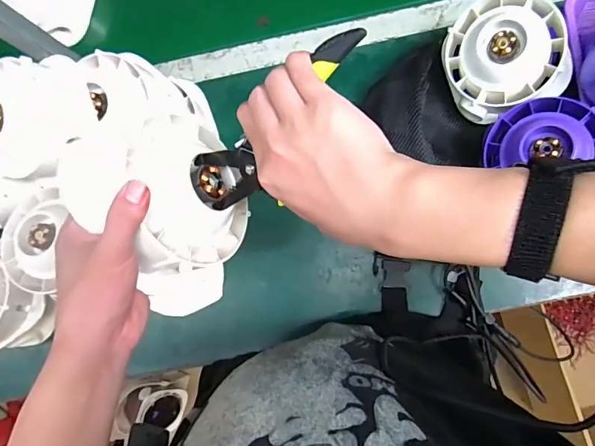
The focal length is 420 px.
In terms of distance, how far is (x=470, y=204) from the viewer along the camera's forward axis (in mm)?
207

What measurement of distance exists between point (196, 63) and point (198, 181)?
1.170ft

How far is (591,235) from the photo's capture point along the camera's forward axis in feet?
0.605

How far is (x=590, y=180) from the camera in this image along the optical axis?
188 millimetres

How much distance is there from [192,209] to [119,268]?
0.246ft

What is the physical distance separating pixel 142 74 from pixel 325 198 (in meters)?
0.377

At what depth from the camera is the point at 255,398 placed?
30.8 centimetres

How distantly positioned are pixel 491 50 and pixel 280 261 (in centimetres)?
37.1

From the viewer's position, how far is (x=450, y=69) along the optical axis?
19.58 inches

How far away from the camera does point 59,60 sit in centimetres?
51.3

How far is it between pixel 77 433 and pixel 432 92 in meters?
0.489

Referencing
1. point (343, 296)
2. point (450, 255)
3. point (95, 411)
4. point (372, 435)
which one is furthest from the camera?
point (343, 296)

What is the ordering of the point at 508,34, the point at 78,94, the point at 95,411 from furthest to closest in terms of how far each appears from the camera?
the point at 78,94 > the point at 508,34 > the point at 95,411

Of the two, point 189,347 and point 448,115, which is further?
point 189,347

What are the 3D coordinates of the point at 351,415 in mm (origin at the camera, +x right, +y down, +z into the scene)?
(36, 122, 264)

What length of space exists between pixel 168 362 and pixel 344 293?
0.862 ft

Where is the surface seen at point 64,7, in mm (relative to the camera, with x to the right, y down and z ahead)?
(-322, -302, 636)

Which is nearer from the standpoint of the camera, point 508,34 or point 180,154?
point 180,154

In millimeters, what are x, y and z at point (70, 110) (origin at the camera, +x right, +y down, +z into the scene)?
(-248, -125, 503)

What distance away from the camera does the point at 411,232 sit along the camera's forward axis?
221 mm

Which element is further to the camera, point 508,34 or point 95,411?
point 508,34

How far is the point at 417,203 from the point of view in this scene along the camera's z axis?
0.217 meters

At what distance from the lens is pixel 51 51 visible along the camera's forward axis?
1.716 ft
